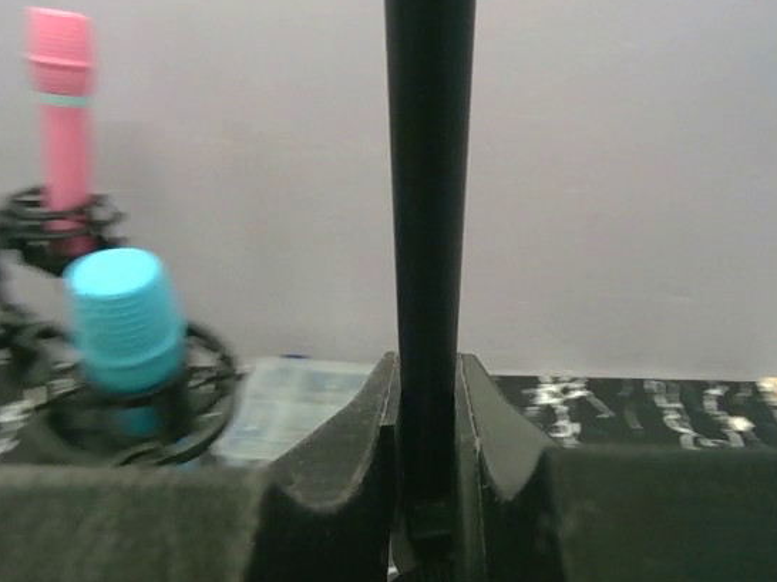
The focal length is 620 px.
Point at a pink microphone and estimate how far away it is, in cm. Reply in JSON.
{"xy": [59, 51], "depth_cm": 46.2}
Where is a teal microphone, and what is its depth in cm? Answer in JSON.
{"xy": [125, 313], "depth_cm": 26.4}
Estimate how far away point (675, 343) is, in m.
0.71
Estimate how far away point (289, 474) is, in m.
0.07
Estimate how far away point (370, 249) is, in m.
0.66
